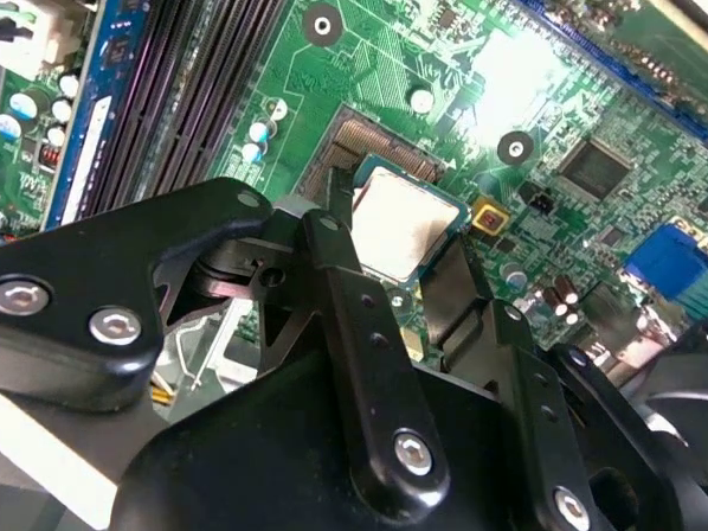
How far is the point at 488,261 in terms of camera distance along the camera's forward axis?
0.18 meters

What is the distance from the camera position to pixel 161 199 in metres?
0.09

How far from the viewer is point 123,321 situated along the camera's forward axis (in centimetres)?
6.5

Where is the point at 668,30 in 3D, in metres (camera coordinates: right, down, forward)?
(0.055, -0.041, 0.079)

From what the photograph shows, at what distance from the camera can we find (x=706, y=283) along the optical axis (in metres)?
0.15

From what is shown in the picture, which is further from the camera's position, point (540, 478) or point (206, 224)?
point (206, 224)

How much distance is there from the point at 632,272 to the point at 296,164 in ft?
0.45

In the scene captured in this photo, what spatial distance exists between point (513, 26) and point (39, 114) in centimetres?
15.0

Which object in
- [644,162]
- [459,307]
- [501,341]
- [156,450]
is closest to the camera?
[156,450]

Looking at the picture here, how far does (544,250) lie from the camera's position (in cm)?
18.2

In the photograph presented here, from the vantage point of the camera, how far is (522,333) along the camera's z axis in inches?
4.60

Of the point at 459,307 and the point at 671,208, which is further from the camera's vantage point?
the point at 671,208

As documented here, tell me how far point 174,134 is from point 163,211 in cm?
7.5

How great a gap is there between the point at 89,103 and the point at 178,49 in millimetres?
32

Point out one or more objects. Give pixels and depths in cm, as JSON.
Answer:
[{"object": "cpu", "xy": [406, 216], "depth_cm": 14.6}]

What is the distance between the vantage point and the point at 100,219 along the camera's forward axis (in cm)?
8.0

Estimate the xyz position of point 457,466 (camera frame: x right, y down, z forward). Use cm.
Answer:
(1.6, 3.1, 7.3)

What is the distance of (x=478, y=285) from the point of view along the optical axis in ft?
0.43
